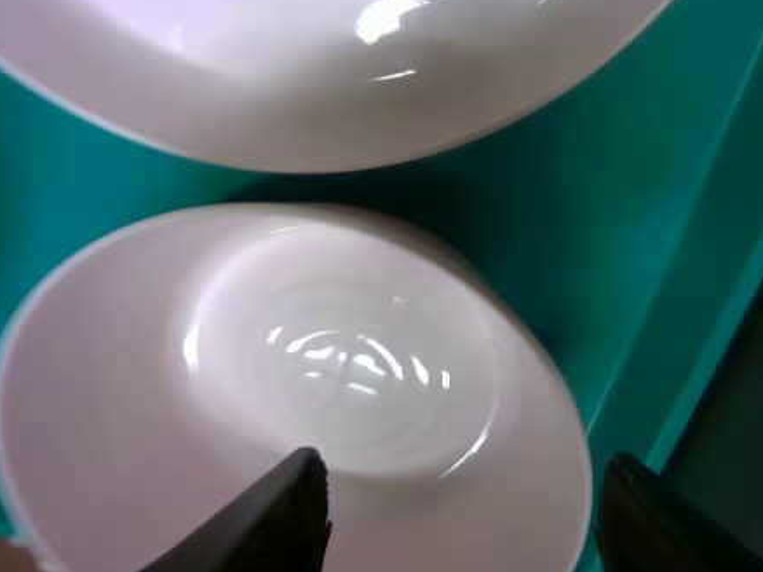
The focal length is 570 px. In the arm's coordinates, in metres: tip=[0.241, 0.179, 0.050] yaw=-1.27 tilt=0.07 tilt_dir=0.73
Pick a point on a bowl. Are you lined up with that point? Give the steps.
Bowl: pixel (249, 330)
Spot straight below the gripper: (465, 356)
Error right in the image ≈ -0.052 m
Error up in the image ≈ 0.006 m
Image right, in the arm's axes = (cos(yaw), sin(yaw)) = (cos(-1.27), sin(-1.27)) = (0.296, -0.955)
Image up, in the arm's axes = (-sin(yaw), cos(yaw)) = (0.955, 0.296)
Move = error right * image right + error up * image up = -0.052 * (0.296, -0.955) + 0.006 * (0.955, 0.296) = (-0.010, 0.051) m
Target = tip + move = (0.241, 0.179) + (-0.010, 0.051) = (0.231, 0.230) m
Length of the move = sqrt((-0.010)^2 + 0.051^2) = 0.052 m
Lined up (within 0.02 m)? 0.052 >= 0.02, so no
